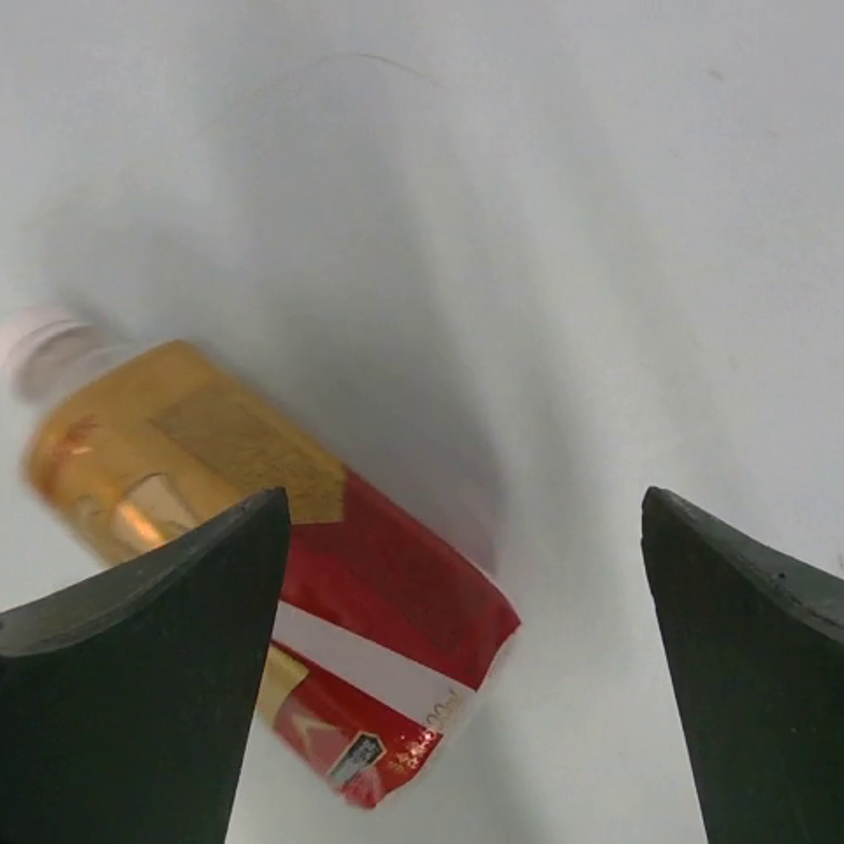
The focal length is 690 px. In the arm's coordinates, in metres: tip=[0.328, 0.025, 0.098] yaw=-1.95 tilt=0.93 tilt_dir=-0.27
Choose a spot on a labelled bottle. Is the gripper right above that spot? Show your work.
Labelled bottle: pixel (153, 440)
Going straight down, the gripper lands at: (503, 483)
Error right in the picture ~ -0.090 m
Error up in the picture ~ 0.015 m
Picture right, in the arm's axes = (cos(yaw), sin(yaw)) = (cos(-1.95), sin(-1.95)) = (-0.370, -0.929)
Picture up, in the arm's axes = (-sin(yaw), cos(yaw)) = (0.929, -0.370)
Move = error right * picture right + error up * picture up = -0.090 * (-0.370, -0.929) + 0.015 * (0.929, -0.370) = (0.047, 0.078) m
New position = tip + move = (0.328, 0.025) + (0.047, 0.078) = (0.375, 0.103) m
Distance to move = sqrt(0.047**2 + 0.078**2) = 0.091 m
Lined up (within 0.02 m)? 0.091 >= 0.02, so no
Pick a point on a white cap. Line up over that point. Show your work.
White cap: pixel (36, 324)
Going straight down, the gripper lands at: (503, 483)
Error right in the picture ~ -0.174 m
Error up in the picture ~ 0.060 m
Picture right, in the arm's axes = (cos(yaw), sin(yaw)) = (cos(-1.95), sin(-1.95)) = (-0.370, -0.929)
Picture up, in the arm's axes = (-sin(yaw), cos(yaw)) = (0.929, -0.370)
Move = error right * picture right + error up * picture up = -0.174 * (-0.370, -0.929) + 0.060 * (0.929, -0.370) = (0.120, 0.139) m
New position = tip + move = (0.328, 0.025) + (0.120, 0.139) = (0.448, 0.164) m
Distance to move = sqrt(0.120**2 + 0.139**2) = 0.184 m
Lined up before the move (within 0.02 m)? 0.184 >= 0.02, so no
